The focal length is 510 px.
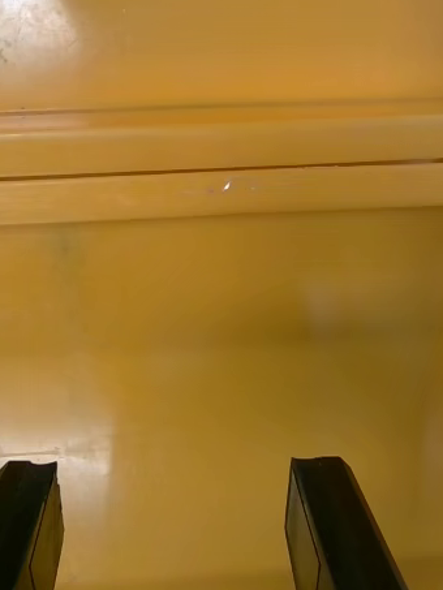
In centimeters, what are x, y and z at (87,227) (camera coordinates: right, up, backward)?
(-6.2, 3.1, -23.2)

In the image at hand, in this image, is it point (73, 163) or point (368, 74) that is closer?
point (73, 163)

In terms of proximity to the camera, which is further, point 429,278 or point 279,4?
point 429,278

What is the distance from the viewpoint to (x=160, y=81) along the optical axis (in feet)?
0.70

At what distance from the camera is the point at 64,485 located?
28.2cm

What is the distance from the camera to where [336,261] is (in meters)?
0.26

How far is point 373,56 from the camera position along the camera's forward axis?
0.22m

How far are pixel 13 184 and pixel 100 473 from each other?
0.18m

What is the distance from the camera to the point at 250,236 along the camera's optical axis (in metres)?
0.24

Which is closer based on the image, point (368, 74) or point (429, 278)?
point (368, 74)

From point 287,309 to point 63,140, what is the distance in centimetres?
14.4

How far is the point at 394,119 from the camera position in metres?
0.17

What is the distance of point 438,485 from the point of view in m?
0.31

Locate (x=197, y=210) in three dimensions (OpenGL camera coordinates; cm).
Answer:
(-0.8, 2.9, -17.3)

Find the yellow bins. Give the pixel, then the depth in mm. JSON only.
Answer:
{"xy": [206, 379], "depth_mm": 270}

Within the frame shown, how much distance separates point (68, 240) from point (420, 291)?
0.576 ft

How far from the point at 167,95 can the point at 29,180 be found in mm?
83

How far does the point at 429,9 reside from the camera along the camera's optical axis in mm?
218
